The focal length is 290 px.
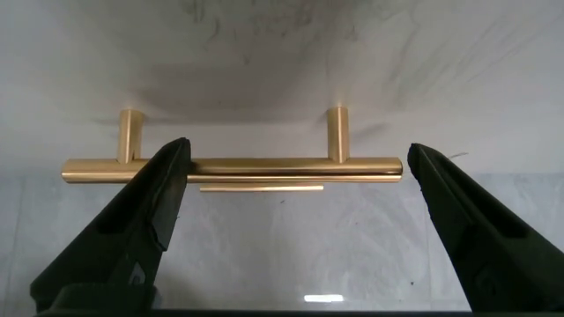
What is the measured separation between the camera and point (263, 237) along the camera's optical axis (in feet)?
1.734

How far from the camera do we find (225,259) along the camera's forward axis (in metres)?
0.524

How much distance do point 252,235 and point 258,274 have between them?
7.0cm

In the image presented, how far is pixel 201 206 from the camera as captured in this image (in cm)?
53.5

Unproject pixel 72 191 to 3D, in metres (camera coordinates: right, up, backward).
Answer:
(-0.389, -0.063, -0.537)

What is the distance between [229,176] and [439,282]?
52.4cm

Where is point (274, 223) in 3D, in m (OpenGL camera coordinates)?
(-0.011, -0.120, -0.531)

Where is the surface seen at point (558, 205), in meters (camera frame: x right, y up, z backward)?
(0.496, -0.085, -0.510)

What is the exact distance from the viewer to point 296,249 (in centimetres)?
52.6

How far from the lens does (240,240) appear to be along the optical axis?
52.8 centimetres

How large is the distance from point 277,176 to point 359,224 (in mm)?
420

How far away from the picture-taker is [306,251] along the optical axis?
1.723ft

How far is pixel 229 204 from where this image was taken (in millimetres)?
535

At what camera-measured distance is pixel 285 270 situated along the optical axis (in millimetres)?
521

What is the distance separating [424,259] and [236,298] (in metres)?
0.346

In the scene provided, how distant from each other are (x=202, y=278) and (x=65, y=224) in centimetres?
27.6

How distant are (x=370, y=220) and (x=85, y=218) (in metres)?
0.527

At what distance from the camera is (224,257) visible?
1.720 ft
